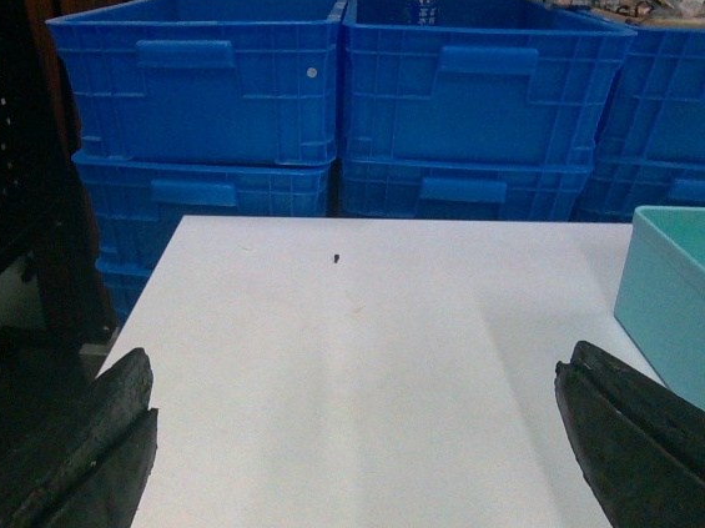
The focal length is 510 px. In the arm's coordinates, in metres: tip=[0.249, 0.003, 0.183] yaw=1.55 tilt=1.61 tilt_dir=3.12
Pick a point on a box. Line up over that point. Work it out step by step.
Box: at (668, 291)
Going straight down, the gripper lands: below the image
Gap right in the image ≈ 0.240 m
Gap up in the image ≈ 0.226 m
Image right, in the arm's axes = (cos(yaw), sin(yaw)) = (cos(1.55), sin(1.55)) = (0.021, 1.000)
Image up, in the arm's axes = (-sin(yaw), cos(yaw)) = (-1.000, 0.021)
Move = gap right × image right + gap up × image up = 0.240 × (0.021, 1.000) + 0.226 × (-1.000, 0.021) = (-0.221, 0.245) m
Goal = tip + move = (0.249, 0.003) + (-0.221, 0.245) = (0.028, 0.248) m
Distance to move = √((-0.221)² + 0.245²) = 0.330 m
Lined up already (within 0.02 m)? 0.330 ≥ 0.02, so no
